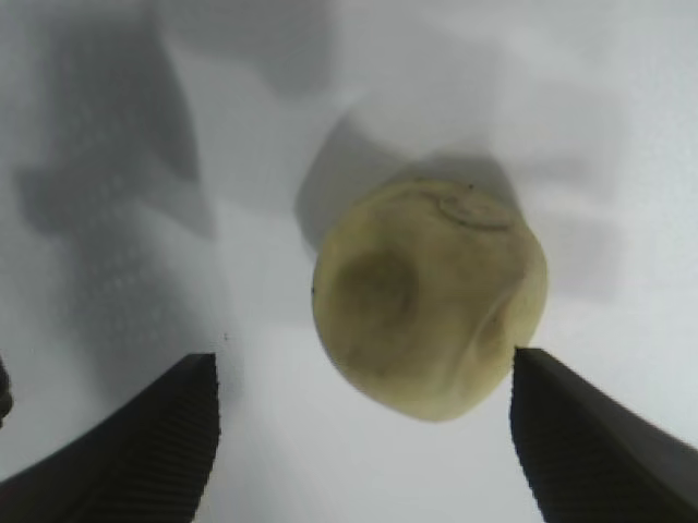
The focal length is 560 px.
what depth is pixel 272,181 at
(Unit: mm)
around 173 millimetres
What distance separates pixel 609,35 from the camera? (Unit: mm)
around 140 millimetres
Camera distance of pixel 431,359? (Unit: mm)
around 129 millimetres
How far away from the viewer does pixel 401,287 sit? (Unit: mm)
around 131 millimetres
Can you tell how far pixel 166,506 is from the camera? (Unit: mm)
around 94 millimetres
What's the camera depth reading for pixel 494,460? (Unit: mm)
around 184 millimetres
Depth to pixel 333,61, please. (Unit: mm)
around 158 millimetres
